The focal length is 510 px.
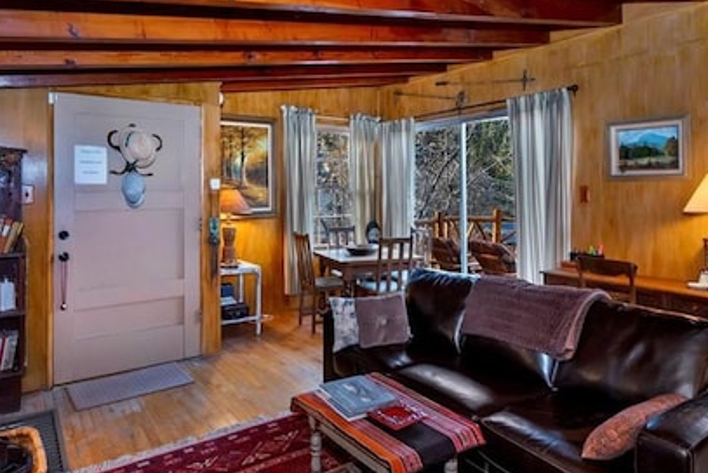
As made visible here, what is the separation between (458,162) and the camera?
5497 millimetres

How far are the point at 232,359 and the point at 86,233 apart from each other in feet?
5.03

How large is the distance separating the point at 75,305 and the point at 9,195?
923mm

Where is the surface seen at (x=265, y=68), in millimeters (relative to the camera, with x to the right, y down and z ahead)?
(-755, -1430, 4208)

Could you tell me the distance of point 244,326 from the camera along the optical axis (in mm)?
5287

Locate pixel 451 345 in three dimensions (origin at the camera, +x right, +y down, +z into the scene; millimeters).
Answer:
(589, 648, 3229)

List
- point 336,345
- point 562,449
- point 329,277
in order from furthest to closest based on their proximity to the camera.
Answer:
point 329,277, point 336,345, point 562,449

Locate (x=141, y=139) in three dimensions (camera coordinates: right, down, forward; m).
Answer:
(-1.66, -0.76, 3.92)

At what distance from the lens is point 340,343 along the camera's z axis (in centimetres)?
328

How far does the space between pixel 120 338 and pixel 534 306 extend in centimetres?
306

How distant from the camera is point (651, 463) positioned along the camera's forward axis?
1.80 metres

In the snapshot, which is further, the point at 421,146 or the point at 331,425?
the point at 421,146

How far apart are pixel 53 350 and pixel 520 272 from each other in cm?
381

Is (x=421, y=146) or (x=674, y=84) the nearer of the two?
(x=674, y=84)

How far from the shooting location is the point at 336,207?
20.1ft

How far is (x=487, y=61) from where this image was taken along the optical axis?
488 cm

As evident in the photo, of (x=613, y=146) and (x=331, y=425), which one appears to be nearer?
(x=331, y=425)

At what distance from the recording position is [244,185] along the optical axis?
5461 millimetres

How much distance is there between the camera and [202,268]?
4404mm

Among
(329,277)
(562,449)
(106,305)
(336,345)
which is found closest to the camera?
(562,449)

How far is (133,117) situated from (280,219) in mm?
2135

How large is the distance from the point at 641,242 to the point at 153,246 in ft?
12.3

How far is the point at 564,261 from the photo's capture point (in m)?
4.26
